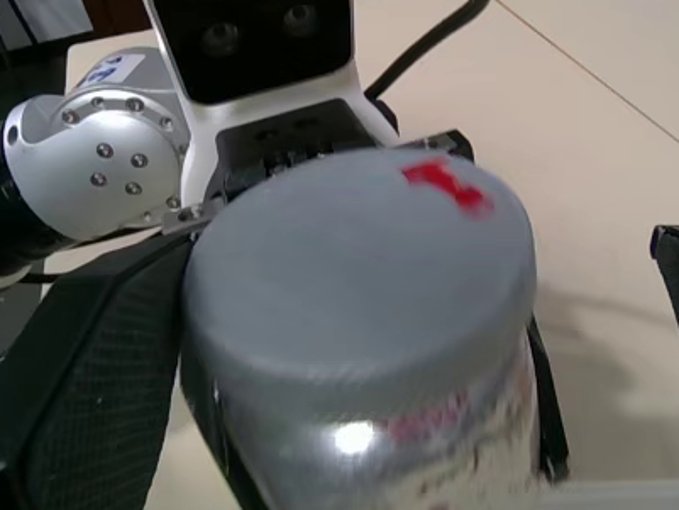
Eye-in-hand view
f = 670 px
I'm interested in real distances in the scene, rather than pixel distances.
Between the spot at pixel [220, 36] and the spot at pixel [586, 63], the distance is 0.413 m.
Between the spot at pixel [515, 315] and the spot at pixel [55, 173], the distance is 0.194 m.
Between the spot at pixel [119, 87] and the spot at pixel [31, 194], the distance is 0.049 m.
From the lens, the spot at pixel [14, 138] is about 0.232 m away.
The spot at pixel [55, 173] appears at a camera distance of 0.233 m.
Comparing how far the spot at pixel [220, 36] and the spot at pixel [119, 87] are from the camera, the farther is the spot at pixel [119, 87].
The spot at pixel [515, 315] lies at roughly 0.085 m from the camera.
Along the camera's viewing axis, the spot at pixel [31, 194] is 0.236 m out.
